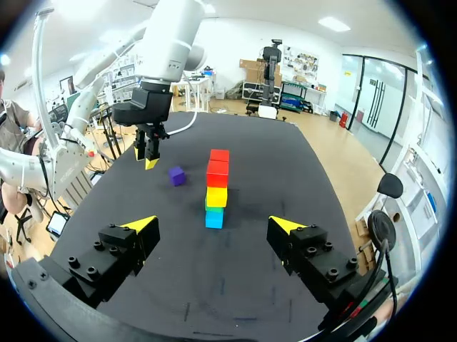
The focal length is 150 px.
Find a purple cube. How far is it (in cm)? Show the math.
Location: (176, 177)
Edges: (174, 167), (180, 185)
Size in the image = √((180 - 174)² + (185 - 167)²) = 19 px
True size ≈ 4.4 cm
Depth = focal length · true size / size in the image = 150 · 4.4 / 19 = 34.7 cm
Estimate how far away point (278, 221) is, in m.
0.09
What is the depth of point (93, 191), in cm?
30.3
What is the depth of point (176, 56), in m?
0.20
